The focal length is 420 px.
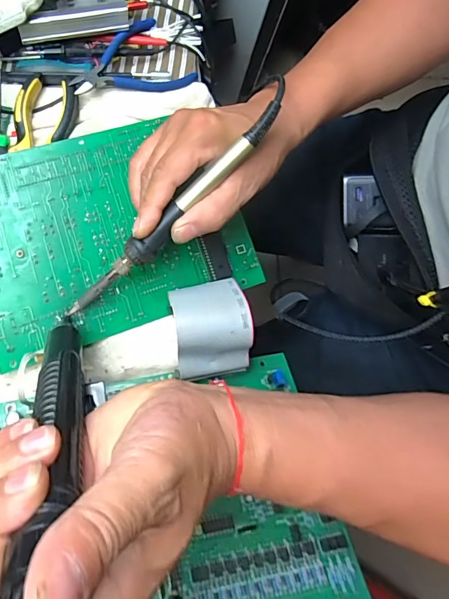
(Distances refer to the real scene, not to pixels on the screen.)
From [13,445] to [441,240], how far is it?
33.2cm

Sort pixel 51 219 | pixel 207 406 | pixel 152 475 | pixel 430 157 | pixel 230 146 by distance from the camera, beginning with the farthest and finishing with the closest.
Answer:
pixel 430 157, pixel 51 219, pixel 230 146, pixel 207 406, pixel 152 475

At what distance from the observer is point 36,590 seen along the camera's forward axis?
14.0cm

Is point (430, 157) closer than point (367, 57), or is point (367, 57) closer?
point (367, 57)

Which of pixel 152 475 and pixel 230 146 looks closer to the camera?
pixel 152 475

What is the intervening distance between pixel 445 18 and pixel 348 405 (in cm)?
30.1

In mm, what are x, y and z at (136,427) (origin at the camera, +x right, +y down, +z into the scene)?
(-42, 51, 202)

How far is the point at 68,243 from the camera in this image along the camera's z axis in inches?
12.37

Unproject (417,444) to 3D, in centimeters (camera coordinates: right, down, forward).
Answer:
(9.3, 6.6, 27.1)

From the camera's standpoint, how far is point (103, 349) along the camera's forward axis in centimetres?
33.0

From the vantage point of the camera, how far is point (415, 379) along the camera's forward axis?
1.538 feet

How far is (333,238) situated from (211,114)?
21.6 centimetres

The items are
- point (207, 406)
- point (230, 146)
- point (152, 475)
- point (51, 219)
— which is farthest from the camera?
point (51, 219)

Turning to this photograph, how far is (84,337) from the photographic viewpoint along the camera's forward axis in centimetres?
32.3

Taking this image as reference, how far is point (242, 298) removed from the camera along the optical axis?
30.8 centimetres

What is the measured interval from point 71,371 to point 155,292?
103 millimetres

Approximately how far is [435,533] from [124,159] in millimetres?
291

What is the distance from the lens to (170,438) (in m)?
0.199

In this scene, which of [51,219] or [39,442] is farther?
[51,219]

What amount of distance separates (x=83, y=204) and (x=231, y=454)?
202 mm

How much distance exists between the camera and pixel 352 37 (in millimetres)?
324

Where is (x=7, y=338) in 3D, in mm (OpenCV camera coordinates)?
(-162, 26, 302)

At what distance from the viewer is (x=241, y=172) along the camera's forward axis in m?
0.287
